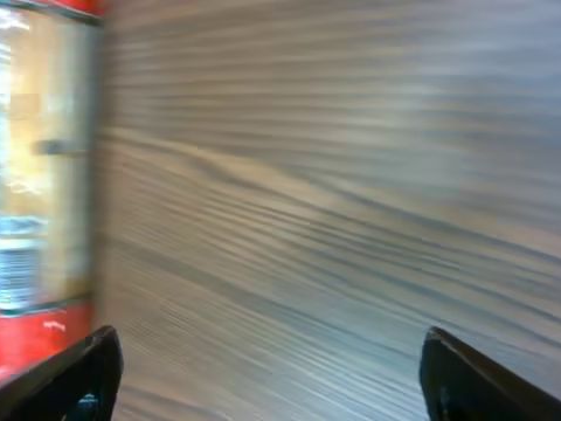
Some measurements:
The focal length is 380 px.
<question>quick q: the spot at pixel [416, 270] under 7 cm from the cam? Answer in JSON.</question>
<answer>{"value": false}</answer>
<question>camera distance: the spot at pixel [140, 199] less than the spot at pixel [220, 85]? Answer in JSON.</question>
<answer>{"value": false}</answer>
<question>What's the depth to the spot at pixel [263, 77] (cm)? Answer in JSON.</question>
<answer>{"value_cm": 19.0}</answer>
